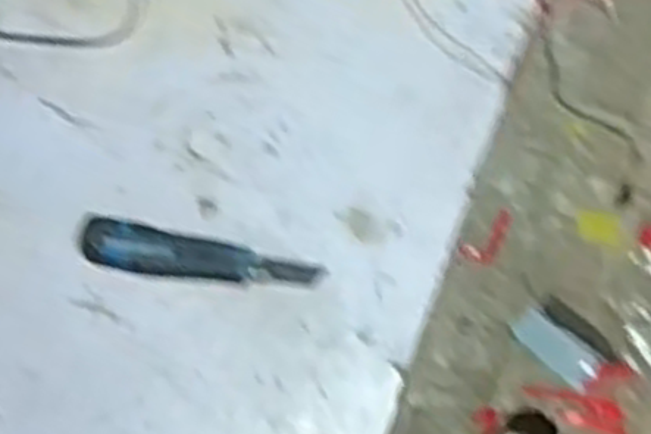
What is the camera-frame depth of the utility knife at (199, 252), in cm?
82.8
